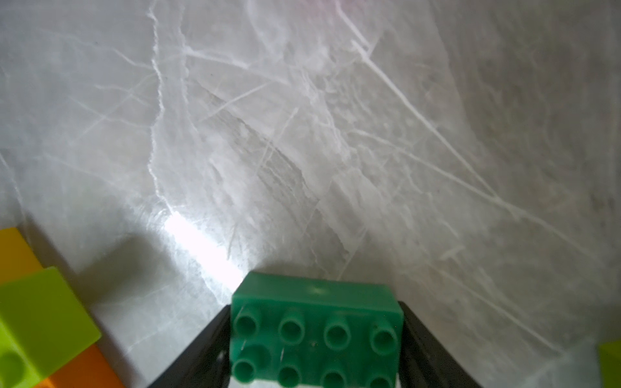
The distance separating the dark green lego brick at [315, 331] from the fingertips is 0.7 inches.
